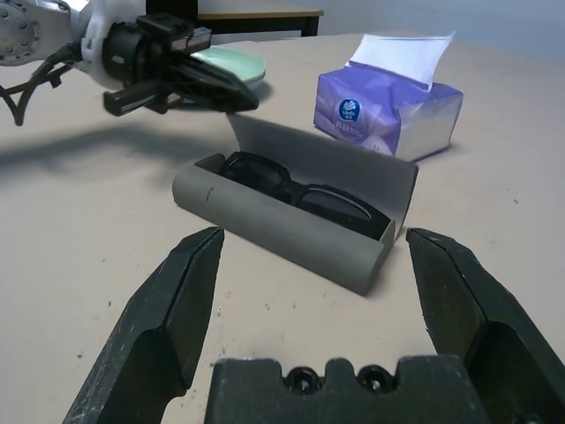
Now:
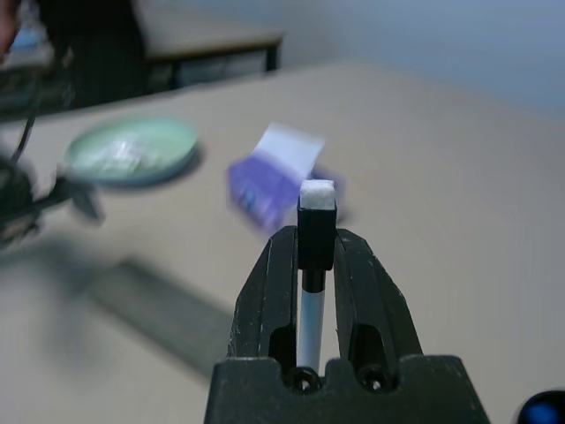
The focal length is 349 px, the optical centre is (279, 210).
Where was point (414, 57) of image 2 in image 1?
[458, 40]
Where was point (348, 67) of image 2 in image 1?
[397, 39]
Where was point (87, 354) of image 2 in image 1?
hidden
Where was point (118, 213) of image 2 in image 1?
[186, 126]
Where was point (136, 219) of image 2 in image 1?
[208, 133]
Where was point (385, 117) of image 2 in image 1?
[454, 75]
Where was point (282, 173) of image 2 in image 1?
[391, 79]
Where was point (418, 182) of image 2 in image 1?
[517, 125]
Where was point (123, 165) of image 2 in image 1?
hidden
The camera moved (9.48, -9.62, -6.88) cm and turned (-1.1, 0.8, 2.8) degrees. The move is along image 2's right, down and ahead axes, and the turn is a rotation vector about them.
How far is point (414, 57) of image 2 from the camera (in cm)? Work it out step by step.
Same point in image 1: (458, 40)
Lens distortion: small
Corrected for the turn = (458, 40) rotated by (1.1, -0.8, -2.8) degrees = (445, 24)
Disparity in y = 24 - 57 = -33 px
Pixels from centre = 24 - 210 = -186 px
Depth = (focal length × move down - pixels from centre × move ahead) / disparity = (349 × (-9.62) - (-186) × (-6.88)) / (-33) = (-3357.38 - 1279.68) / (-33) = -4637.06 / (-33) = 140.5 cm
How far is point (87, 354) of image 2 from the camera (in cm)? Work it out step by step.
Same point in image 1: hidden, so can't triangulate
Depth ≈ 28.8 cm
